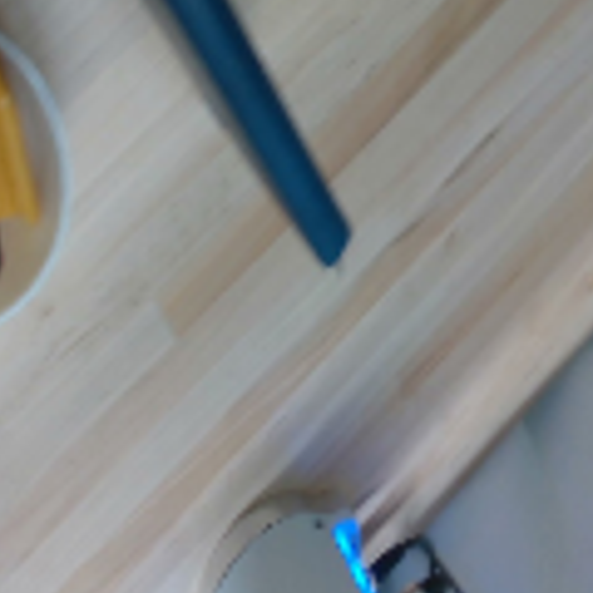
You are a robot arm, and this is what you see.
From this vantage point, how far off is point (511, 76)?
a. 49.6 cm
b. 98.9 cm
a.
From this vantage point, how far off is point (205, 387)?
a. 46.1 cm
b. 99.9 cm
a.
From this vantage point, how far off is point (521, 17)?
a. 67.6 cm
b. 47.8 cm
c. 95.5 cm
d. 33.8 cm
b.
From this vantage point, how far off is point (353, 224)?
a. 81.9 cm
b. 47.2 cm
b.
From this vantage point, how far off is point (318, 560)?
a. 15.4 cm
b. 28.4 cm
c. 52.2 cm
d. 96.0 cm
c.
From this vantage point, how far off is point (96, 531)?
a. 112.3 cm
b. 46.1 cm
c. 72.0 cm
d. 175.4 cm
b.
